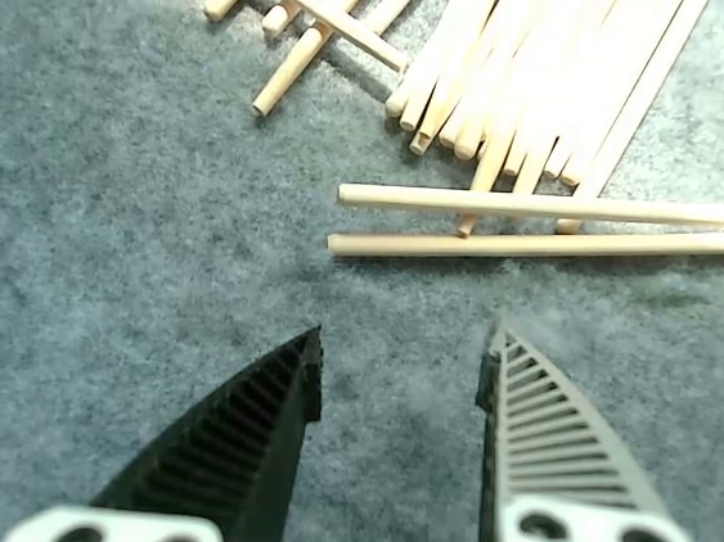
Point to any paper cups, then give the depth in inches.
I'd need a view that shows the paper cups, and this one doesn't.
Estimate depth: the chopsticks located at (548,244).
Maybe 7.2 inches.
